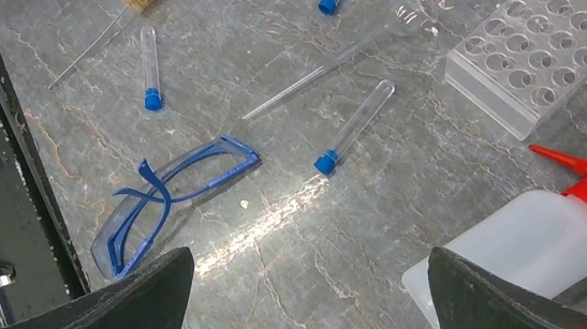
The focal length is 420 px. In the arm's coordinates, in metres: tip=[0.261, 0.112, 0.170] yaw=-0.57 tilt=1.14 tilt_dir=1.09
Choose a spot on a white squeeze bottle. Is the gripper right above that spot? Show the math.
White squeeze bottle: pixel (539, 242)
Going straight down, the gripper lands at: (356, 290)
Gap right in the image ≈ 0.109 m
Gap up in the image ≈ 0.020 m
Image right, in the arm's axes = (cos(yaw), sin(yaw)) = (cos(-0.57), sin(-0.57)) = (0.842, -0.540)
Image up, in the arm's axes = (-sin(yaw), cos(yaw)) = (0.540, 0.842)
Move = gap right · image right + gap up · image up = 0.109 · (0.842, -0.540) + 0.020 · (0.540, 0.842) = (0.103, -0.042) m
Goal = tip + move = (0.261, 0.112) + (0.103, -0.042) = (0.364, 0.070) m
Length of the move = √(0.103² + (-0.042)²) = 0.111 m
Lined up (within 0.02 m)? 0.111 ≥ 0.02, so no
